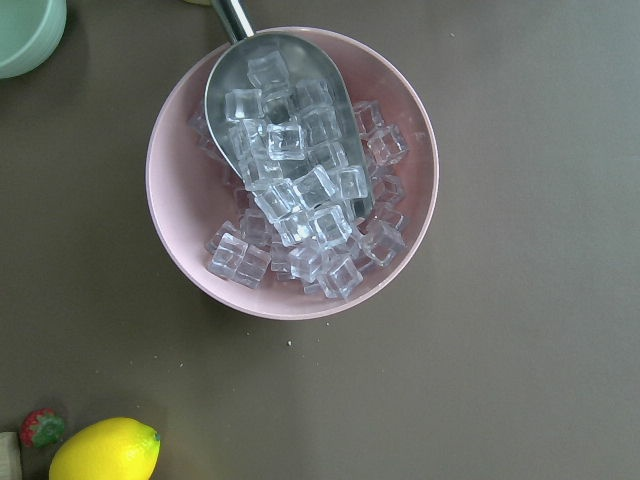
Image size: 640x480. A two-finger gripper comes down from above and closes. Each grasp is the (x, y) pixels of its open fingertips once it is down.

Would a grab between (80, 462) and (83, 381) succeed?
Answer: No

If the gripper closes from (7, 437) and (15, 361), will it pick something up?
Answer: No

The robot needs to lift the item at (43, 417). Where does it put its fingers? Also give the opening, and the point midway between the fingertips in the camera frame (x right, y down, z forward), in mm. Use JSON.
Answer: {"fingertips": [[37, 396], [65, 450]], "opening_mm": 53, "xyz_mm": [-238, 163, 406]}

